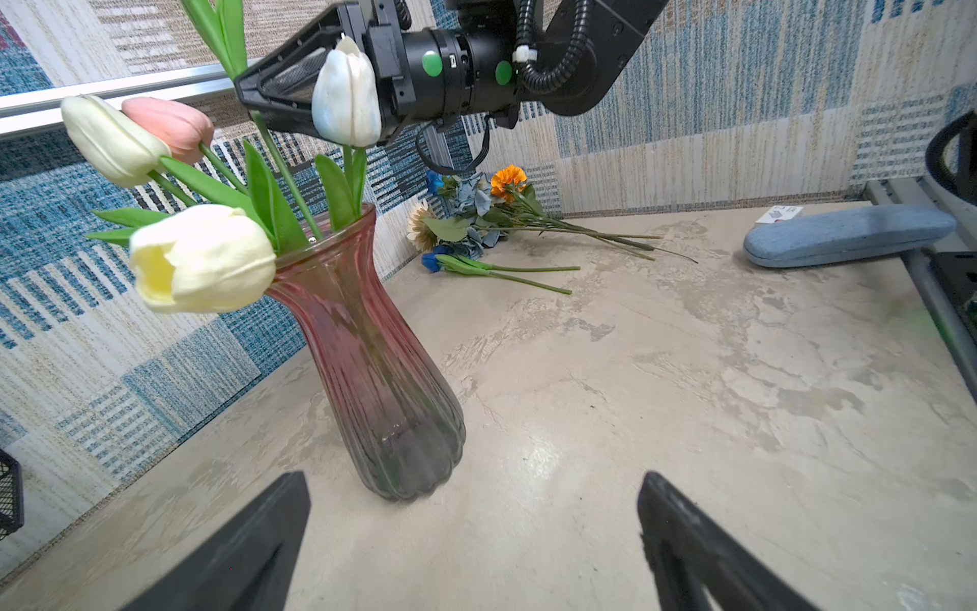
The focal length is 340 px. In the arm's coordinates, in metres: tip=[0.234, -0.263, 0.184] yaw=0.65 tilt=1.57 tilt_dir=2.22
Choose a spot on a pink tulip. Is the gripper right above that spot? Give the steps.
Pink tulip: at (174, 121)
Where the gripper would land: below the image
Offset right in the image ~ -0.139 m
Offset up in the image ~ 0.167 m
Image right, in the arm's axes = (cos(yaw), sin(yaw)) = (cos(0.65), sin(0.65)) = (0.796, 0.605)
Image up, in the arm's axes = (-sin(yaw), cos(yaw)) = (-0.605, 0.796)
Move = offset right * image right + offset up * image up = -0.139 * (0.796, 0.605) + 0.167 * (-0.605, 0.796) = (-0.212, 0.049) m
Goal = tip + move = (0.234, -0.263) + (-0.212, 0.049) = (0.022, -0.214) m
Distance to move = sqrt((-0.212)**2 + 0.049**2) = 0.218 m
Lined up (within 0.02 m)? 0.218 >= 0.02, so no
